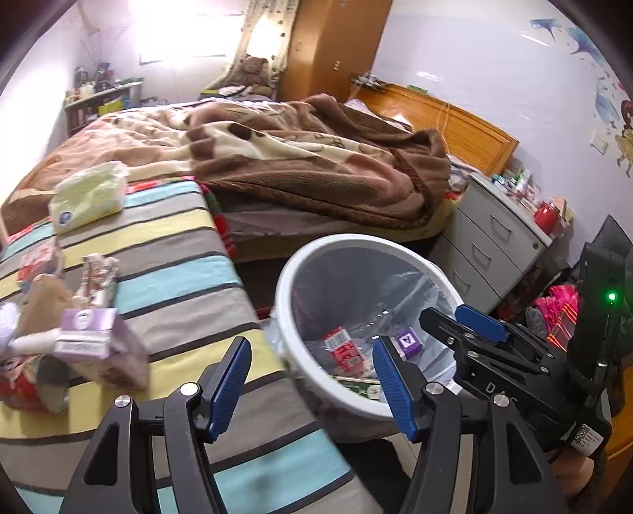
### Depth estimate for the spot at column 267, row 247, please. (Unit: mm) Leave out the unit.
550

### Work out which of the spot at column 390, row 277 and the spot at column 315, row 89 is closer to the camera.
spot at column 390, row 277

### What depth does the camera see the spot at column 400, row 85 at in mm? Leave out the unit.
1297

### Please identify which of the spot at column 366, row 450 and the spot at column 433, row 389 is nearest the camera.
spot at column 433, row 389

